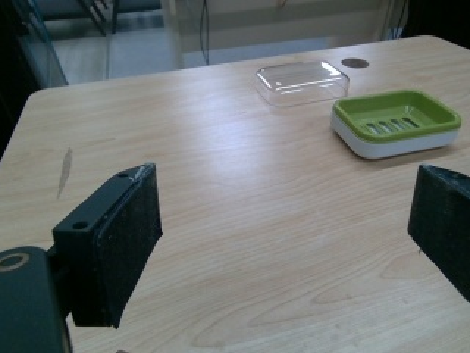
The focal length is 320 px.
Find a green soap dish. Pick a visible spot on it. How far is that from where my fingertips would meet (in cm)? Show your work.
Where the fingertips would meet: at (281, 182), depth ≈ 11.2 cm
Green soap dish: at (395, 122), depth ≈ 39.9 cm
Forward = object depth - fingertip depth = 39.9 - 11.2 = 28.7 cm
Right of the fingertips ≈ 16.9 cm
Down from the fingertips ≈ -7.0 cm
Distance = sqrt(forward^2 + right^2 + down^2) = sqrt(28.7^2 + 16.9^2 + (-7.0)^2) = 34.0 cm
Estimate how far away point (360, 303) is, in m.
0.23
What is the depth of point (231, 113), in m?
0.45
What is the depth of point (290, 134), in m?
0.40
